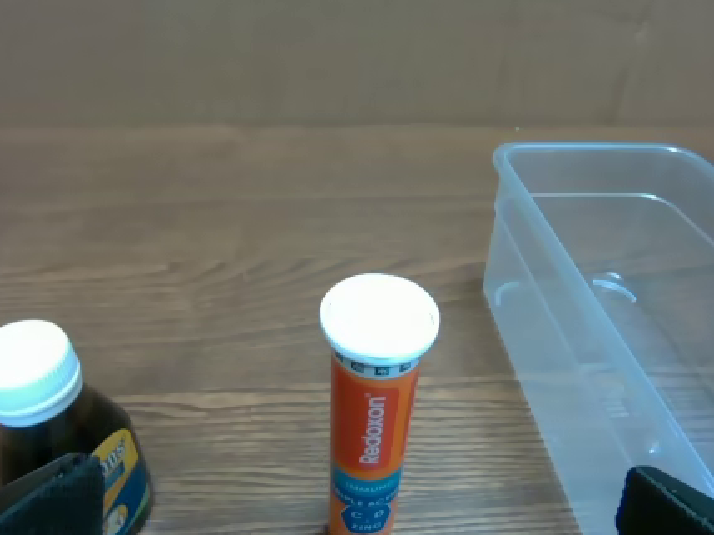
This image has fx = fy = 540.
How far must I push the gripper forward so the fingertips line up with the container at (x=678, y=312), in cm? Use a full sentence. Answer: To be level with the container at (x=678, y=312), the gripper must still advance 24.3 cm.
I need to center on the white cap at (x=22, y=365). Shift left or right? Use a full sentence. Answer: For alignment with the white cap at (x=22, y=365), the direction of travel is left.
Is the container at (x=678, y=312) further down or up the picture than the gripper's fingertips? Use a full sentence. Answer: In the picture, the container at (x=678, y=312) appears further up.
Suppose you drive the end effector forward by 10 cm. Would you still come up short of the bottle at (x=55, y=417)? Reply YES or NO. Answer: NO
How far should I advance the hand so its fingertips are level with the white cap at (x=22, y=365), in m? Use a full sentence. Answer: Measured along the approach axis, the fingertips are short of the white cap at (x=22, y=365) by 0.067 m.
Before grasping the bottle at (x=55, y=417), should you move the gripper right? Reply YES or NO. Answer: NO
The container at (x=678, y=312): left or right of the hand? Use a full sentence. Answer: Compared with the jaws, the container at (x=678, y=312) is off to the right.
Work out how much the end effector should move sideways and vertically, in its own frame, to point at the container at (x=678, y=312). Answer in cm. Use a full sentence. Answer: In gripper coordinates, pointing the fingers straight at the container at (x=678, y=312) calls for a shift of 20.9 cm right and 9.4 cm down.
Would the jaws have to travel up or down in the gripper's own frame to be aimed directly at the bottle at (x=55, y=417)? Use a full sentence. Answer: To aim directly at the bottle at (x=55, y=417), the end effector must shift, in its own frame, down.
